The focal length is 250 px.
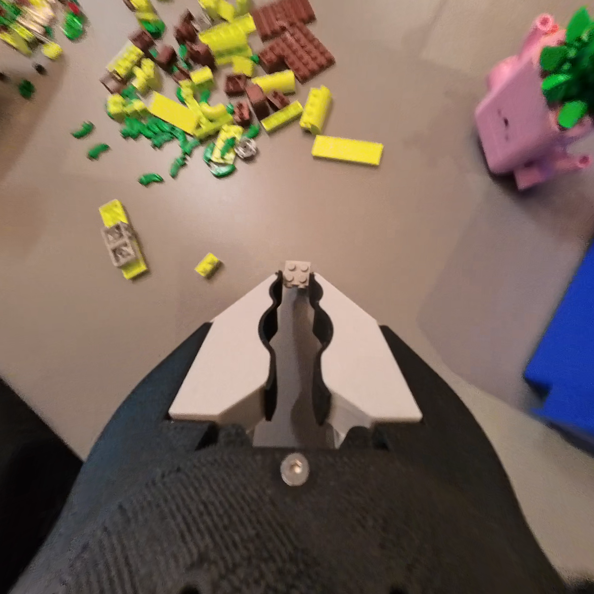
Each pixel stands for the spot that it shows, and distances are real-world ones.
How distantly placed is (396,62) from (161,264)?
0.235 metres

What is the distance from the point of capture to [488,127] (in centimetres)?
15.4

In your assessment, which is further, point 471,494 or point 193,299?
point 193,299

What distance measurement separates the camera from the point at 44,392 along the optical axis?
177 millimetres

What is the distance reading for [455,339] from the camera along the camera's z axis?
0.152 metres

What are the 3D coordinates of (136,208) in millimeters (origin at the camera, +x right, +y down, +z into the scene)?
(-126, -70, 196)

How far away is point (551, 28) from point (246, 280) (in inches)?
8.41

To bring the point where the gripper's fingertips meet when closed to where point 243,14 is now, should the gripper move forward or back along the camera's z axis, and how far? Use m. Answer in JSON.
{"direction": "forward", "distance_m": 0.066}

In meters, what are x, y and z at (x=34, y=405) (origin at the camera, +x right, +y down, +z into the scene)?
(-0.186, 0.077, 0.176)

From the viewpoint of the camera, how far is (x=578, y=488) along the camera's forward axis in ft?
0.430

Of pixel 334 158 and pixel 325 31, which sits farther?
pixel 325 31

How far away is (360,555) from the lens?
40 mm

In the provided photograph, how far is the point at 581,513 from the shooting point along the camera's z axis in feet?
0.424

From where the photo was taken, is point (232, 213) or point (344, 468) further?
point (232, 213)

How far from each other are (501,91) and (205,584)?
0.226 meters

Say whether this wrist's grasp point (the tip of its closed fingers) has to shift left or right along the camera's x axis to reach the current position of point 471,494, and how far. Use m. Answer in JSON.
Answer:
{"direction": "right", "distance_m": 0.035}

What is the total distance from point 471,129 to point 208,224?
0.650ft

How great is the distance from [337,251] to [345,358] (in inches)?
4.12

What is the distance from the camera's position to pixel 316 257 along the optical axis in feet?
0.562

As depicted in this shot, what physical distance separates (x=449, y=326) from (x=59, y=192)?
1.031ft

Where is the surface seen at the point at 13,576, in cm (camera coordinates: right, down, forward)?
(-15.9, 15.7, 14.0)

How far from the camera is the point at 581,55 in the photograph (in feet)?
0.352

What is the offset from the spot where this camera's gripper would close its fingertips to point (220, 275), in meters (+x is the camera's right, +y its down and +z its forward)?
(-0.054, -0.001, 0.025)

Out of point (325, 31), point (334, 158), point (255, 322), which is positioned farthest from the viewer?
point (325, 31)

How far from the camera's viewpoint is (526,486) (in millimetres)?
134

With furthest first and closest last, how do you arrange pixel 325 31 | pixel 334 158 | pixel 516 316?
pixel 325 31 > pixel 334 158 > pixel 516 316

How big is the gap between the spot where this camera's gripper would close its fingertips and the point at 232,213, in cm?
7.5
